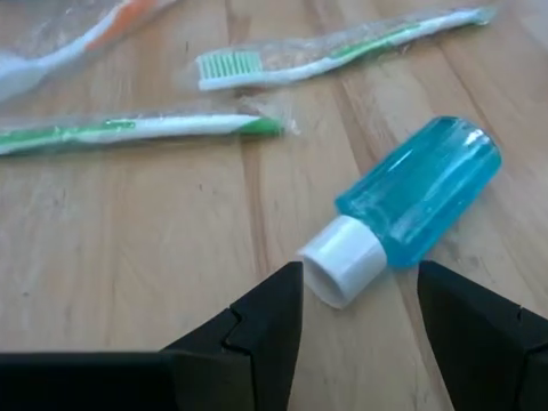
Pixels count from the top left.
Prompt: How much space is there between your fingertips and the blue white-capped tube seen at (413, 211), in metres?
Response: 0.030

